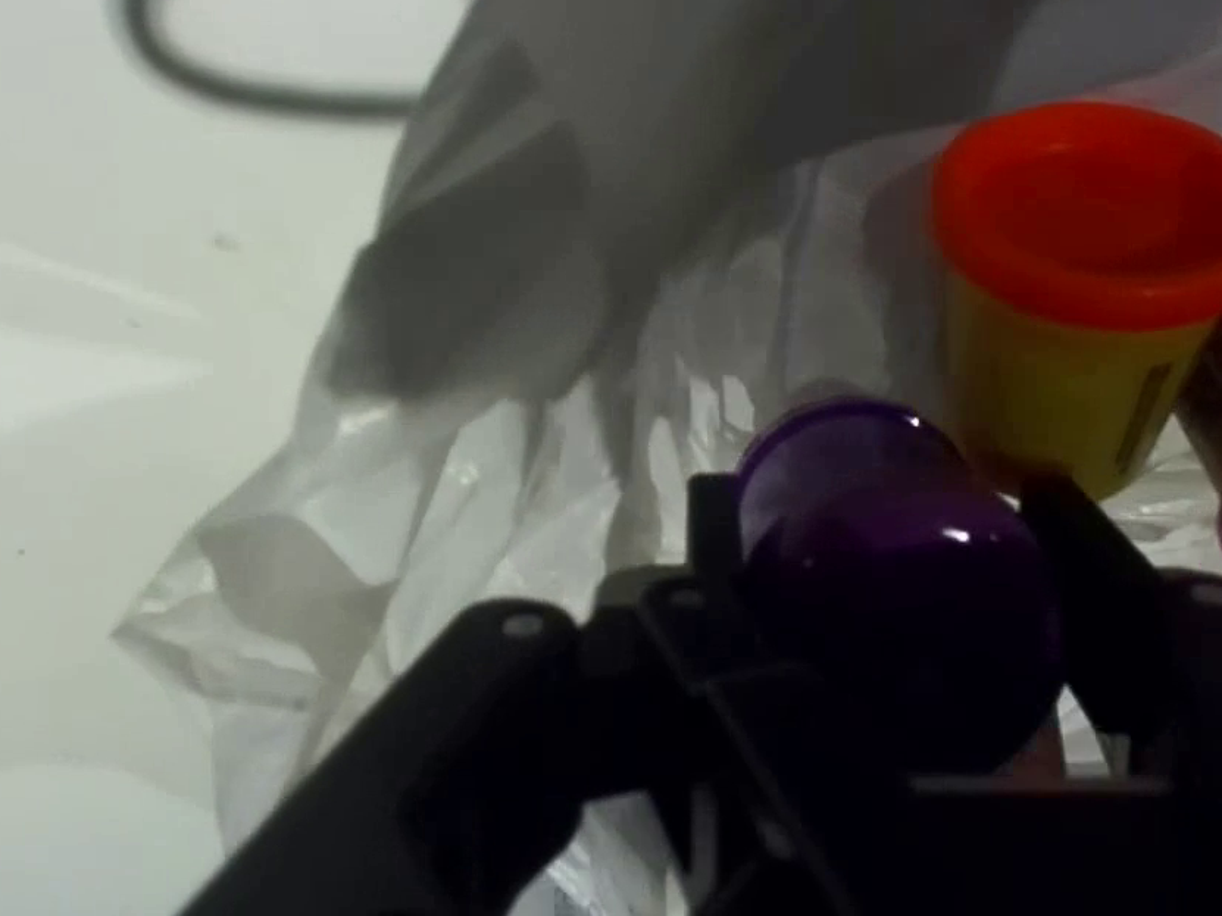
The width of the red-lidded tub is 4.1 centimetres.
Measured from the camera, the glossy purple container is 13.9 centimetres away.
